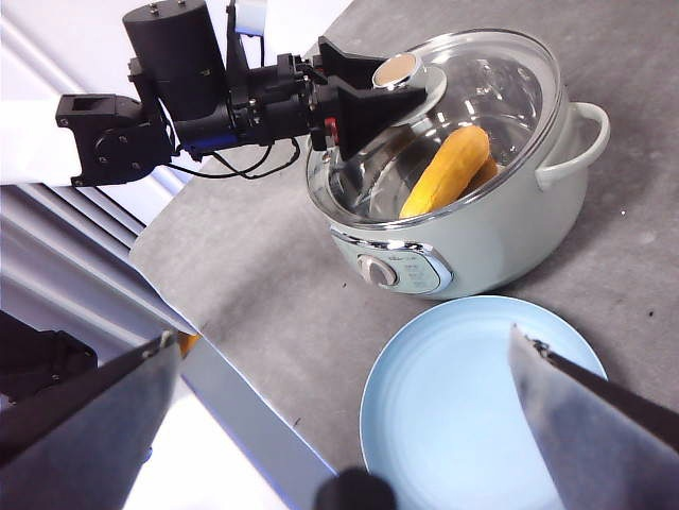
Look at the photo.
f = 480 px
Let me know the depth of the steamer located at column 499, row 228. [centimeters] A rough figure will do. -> From the viewpoint of this photo, the steamer located at column 499, row 228 is 38 centimeters away.
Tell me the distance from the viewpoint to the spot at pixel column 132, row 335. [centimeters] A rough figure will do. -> The spot at pixel column 132, row 335 lies at roughly 170 centimeters from the camera.
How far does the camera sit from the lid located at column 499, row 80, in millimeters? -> The z-distance from the camera to the lid located at column 499, row 80 is 460 millimeters.
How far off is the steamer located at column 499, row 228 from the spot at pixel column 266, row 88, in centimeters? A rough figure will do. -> The distance of the spot at pixel column 266, row 88 from the steamer located at column 499, row 228 is about 21 centimeters.
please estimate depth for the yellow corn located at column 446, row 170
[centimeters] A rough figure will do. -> The distance between the lens and the yellow corn located at column 446, row 170 is 46 centimeters.
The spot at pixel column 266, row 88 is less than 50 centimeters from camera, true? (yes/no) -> yes
